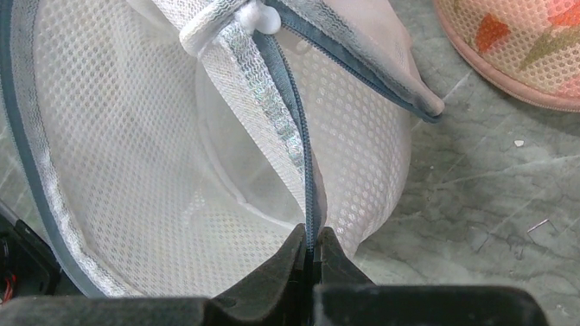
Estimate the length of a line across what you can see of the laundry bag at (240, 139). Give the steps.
Physical span ≈ 17.9 cm
Endpoints: (15, 139), (409, 139)
Span in the image = 409 - 15 = 394 px
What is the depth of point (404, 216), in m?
0.228
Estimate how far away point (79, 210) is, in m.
0.181
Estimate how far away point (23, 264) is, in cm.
40.7
